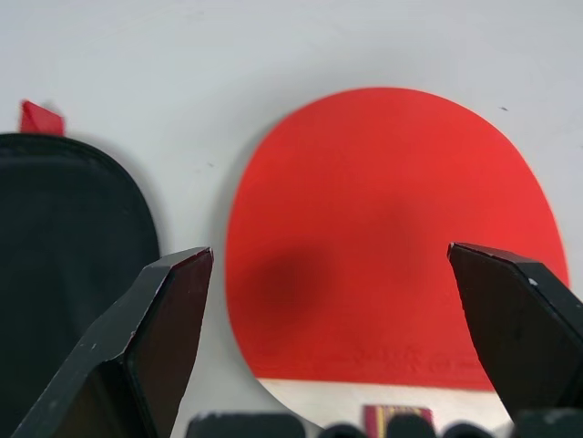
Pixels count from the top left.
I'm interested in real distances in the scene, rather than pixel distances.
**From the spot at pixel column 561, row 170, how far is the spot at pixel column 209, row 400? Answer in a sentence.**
The actual distance between the spot at pixel column 561, row 170 and the spot at pixel column 209, row 400 is close to 205 mm.

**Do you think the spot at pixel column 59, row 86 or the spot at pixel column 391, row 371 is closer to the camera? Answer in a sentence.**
Of the spot at pixel column 391, row 371 and the spot at pixel column 59, row 86, the one nearer the lens is the spot at pixel column 391, row 371.

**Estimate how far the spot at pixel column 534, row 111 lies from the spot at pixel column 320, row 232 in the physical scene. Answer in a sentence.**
The Euclidean distance from the spot at pixel column 320, row 232 to the spot at pixel column 534, row 111 measures 141 mm.

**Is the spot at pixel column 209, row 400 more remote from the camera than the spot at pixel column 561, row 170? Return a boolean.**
false

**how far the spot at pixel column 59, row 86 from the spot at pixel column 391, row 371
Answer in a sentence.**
The estimated distance from the spot at pixel column 391, row 371 to the spot at pixel column 59, row 86 is 229 mm.

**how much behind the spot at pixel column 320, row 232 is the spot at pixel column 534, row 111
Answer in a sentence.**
In this image, the spot at pixel column 534, row 111 is behind the spot at pixel column 320, row 232 by roughly 31 mm.

